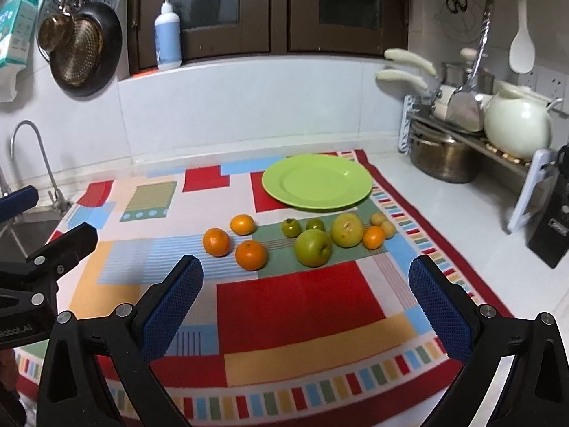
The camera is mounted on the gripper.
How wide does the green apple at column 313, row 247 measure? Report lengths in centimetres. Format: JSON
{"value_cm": 4.8}

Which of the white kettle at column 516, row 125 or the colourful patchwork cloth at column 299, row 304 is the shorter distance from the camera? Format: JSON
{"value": "colourful patchwork cloth"}

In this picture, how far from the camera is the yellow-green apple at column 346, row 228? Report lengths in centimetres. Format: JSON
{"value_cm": 33.4}

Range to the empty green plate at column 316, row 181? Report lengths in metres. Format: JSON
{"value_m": 0.522}

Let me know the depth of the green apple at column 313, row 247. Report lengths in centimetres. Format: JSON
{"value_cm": 30.4}

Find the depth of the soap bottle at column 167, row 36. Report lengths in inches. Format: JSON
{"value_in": 16.4}

